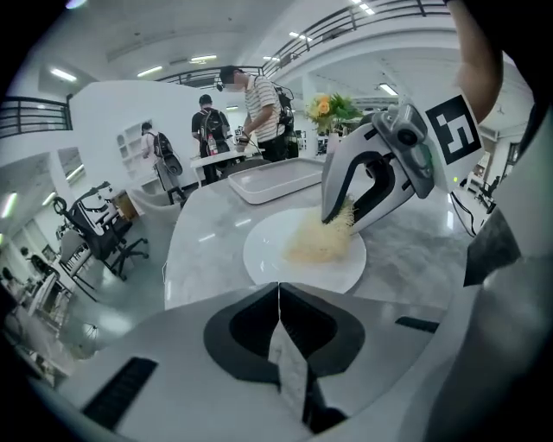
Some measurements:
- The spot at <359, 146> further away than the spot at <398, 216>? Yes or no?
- No.
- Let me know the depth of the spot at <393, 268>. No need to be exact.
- Maybe 0.13 m.
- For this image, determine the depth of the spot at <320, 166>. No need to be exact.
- Roughly 0.44 m.
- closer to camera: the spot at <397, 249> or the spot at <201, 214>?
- The spot at <397, 249> is closest.
